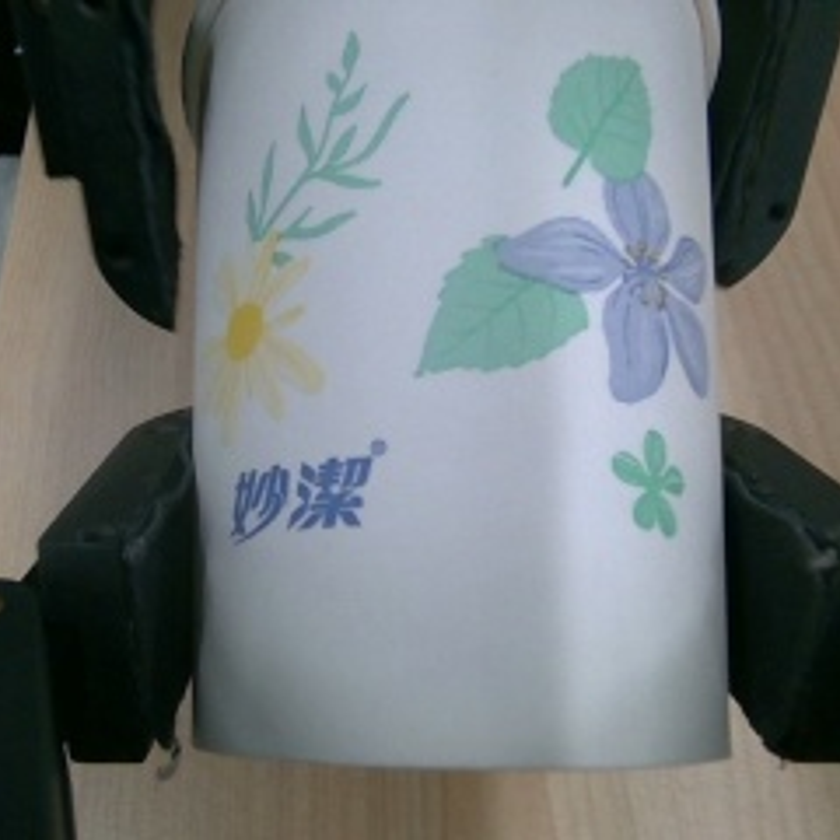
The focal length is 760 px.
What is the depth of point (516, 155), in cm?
7.0
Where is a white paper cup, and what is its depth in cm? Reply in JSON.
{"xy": [456, 411], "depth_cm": 6.7}
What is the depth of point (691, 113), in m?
0.08
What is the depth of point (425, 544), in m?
0.07
